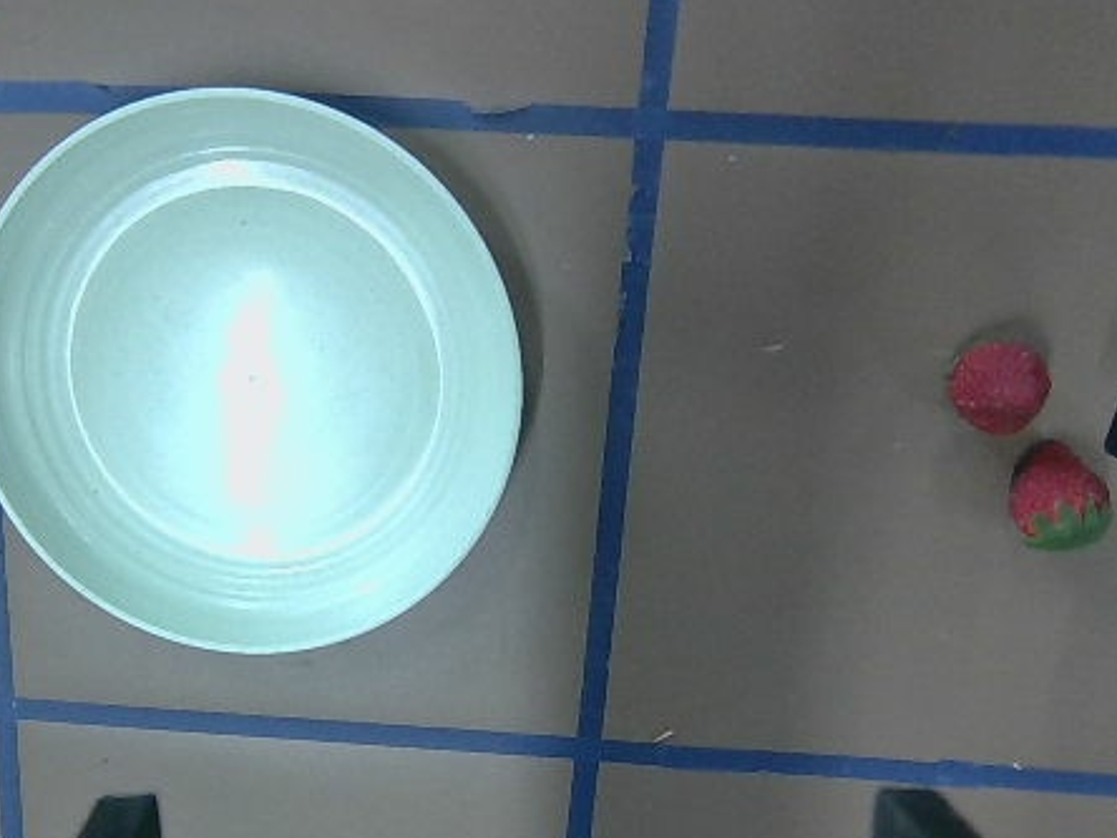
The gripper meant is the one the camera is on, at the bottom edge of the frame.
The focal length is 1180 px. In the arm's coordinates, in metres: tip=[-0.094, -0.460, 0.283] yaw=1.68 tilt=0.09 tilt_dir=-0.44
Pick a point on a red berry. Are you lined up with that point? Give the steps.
Red berry: pixel (1000, 383)
Going straight down, the gripper lands at: (515, 428)
Error right in the picture ≈ 0.162 m
Error up in the picture ≈ 0.016 m
Picture right, in the arm's axes = (cos(yaw), sin(yaw)) = (cos(1.68), sin(1.68)) = (-0.109, 0.994)
Picture up, in the arm's axes = (-sin(yaw), cos(yaw)) = (-0.994, -0.109)
Move = error right * picture right + error up * picture up = 0.162 * (-0.109, 0.994) + 0.016 * (-0.994, -0.109) = (-0.034, 0.159) m
New position = tip + move = (-0.094, -0.460) + (-0.034, 0.159) = (-0.128, -0.301) m
Length of the move = sqrt((-0.034)^2 + 0.159^2) = 0.163 m
Lined up (within 0.02 m)? 0.163 >= 0.02, so no
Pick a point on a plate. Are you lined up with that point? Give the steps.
Plate: pixel (245, 363)
Going straight down, the gripper lands at: (515, 428)
Error right in the picture ≈ -0.098 m
Error up in the picture ≈ 0.021 m
Picture right, in the arm's axes = (cos(yaw), sin(yaw)) = (cos(1.68), sin(1.68)) = (-0.109, 0.994)
Picture up, in the arm's axes = (-sin(yaw), cos(yaw)) = (-0.994, -0.109)
Move = error right * picture right + error up * picture up = -0.098 * (-0.109, 0.994) + 0.021 * (-0.994, -0.109) = (-0.010, -0.100) m
New position = tip + move = (-0.094, -0.460) + (-0.010, -0.100) = (-0.104, -0.560) m
Length of the move = sqrt((-0.010)^2 + (-0.100)^2) = 0.100 m
Lined up (within 0.02 m)? 0.100 >= 0.02, so no
